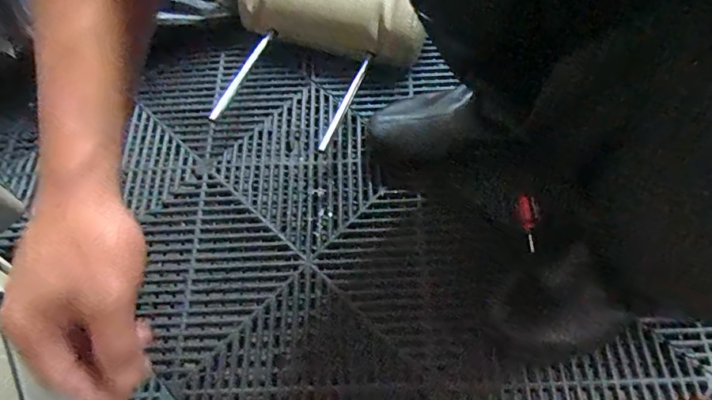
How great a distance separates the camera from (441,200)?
0.58m

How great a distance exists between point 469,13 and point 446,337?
34.4 centimetres

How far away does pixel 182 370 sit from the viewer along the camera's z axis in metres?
0.51

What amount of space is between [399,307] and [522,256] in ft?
0.50

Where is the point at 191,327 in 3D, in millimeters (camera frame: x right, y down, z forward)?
(-187, 145, 532)

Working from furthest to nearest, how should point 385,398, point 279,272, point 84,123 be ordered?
point 279,272, point 385,398, point 84,123

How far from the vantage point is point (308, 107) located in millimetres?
663

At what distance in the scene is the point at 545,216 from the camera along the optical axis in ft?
1.74

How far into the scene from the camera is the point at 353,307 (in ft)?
1.78

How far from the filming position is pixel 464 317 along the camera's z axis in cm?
52.7

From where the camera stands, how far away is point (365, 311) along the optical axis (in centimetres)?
54.3

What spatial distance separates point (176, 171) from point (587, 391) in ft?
1.80

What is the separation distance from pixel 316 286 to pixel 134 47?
336 mm

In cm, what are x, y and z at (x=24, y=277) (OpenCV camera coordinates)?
(-17.6, 4.1, 25.0)

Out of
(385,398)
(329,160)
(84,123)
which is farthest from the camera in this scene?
(329,160)

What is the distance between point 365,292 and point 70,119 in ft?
1.22

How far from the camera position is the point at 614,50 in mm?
458

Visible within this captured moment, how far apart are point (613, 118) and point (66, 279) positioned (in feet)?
1.62

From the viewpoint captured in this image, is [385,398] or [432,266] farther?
[432,266]

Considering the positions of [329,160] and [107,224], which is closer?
[107,224]

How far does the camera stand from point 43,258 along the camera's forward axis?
0.823 ft

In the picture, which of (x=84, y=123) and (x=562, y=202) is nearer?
(x=84, y=123)

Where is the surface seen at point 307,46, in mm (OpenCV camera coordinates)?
(-69, -218, 665)
